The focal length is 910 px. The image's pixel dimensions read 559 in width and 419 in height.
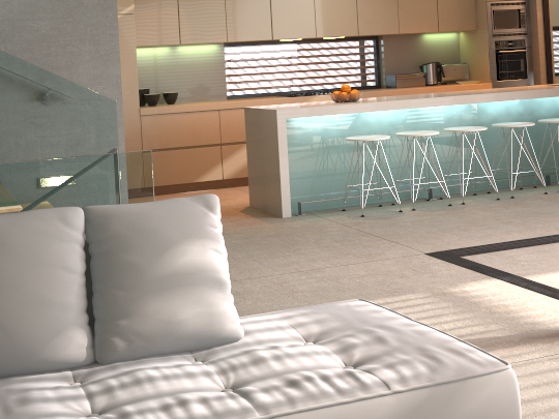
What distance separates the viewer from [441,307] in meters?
4.85

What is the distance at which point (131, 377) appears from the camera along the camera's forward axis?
9.12 ft

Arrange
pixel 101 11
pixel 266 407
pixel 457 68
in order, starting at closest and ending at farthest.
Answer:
1. pixel 266 407
2. pixel 101 11
3. pixel 457 68

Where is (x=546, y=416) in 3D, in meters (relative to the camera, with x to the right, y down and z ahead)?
(0.94, 0.72, 3.43)

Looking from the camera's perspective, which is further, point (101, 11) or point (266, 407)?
point (101, 11)

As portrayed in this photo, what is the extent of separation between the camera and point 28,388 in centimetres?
275

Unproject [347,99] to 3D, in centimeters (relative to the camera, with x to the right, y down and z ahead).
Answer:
(60, -96, 806)

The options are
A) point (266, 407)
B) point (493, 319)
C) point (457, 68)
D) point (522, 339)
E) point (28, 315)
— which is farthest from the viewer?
point (457, 68)

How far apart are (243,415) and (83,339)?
0.70 metres

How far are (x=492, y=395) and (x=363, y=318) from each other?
66 centimetres

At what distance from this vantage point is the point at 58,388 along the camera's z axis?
9.04ft

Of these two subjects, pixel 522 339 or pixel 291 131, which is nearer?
pixel 522 339

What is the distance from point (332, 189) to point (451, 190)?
1.19 m

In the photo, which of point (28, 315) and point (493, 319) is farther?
point (493, 319)

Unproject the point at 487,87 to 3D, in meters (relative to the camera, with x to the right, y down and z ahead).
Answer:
(2.42, -1.42, 10.66)

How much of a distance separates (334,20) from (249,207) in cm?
287

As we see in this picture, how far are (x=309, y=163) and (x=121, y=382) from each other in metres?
5.28

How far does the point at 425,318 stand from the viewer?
15.3 feet

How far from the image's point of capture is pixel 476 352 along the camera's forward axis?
286cm

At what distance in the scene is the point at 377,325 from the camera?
3193 mm

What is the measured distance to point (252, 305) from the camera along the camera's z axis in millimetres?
5066

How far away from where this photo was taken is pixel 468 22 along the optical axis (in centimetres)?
1074

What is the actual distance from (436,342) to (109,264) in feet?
3.47
